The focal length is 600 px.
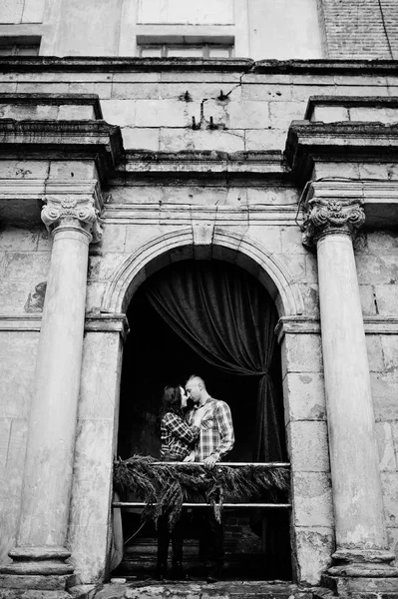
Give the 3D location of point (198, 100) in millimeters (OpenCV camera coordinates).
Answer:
(-15, -3006, 9016)

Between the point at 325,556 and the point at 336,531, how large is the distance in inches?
13.9

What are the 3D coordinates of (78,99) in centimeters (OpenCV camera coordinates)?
(-162, -269, 803)

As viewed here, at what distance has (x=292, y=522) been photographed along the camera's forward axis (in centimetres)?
663

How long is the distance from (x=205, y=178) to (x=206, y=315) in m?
1.88

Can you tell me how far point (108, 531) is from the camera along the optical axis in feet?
21.2

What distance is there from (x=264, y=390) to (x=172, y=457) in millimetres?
1484

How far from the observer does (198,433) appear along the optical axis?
7.06m

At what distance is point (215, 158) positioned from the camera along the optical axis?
814cm

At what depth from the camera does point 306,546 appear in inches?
252

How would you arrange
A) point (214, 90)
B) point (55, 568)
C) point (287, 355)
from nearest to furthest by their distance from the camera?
point (55, 568), point (287, 355), point (214, 90)

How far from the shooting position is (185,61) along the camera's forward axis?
920 cm

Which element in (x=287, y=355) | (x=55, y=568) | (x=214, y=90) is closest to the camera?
(x=55, y=568)

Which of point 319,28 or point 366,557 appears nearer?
point 366,557

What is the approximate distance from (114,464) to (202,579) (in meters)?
1.63

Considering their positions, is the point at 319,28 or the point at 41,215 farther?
the point at 319,28

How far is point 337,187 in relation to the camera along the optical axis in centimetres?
760

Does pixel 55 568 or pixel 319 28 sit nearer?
pixel 55 568

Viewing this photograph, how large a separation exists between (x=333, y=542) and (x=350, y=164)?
181 inches

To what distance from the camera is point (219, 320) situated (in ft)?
26.3

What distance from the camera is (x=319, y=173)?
769cm

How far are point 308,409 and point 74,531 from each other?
2.95 m

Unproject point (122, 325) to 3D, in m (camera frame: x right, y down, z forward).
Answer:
(-0.95, 0.33, 7.40)
